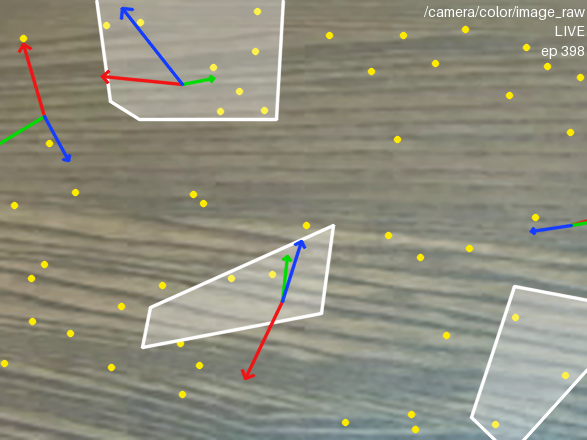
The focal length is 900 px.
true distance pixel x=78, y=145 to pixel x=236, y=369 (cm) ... 14.0
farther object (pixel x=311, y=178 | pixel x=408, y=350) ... pixel x=311, y=178
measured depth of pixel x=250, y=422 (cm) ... 27.6
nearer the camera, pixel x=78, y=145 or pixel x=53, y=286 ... pixel x=53, y=286
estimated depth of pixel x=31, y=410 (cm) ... 29.1
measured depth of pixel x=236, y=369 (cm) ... 29.0
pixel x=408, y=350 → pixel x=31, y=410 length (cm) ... 12.0
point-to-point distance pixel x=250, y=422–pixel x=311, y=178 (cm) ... 10.5
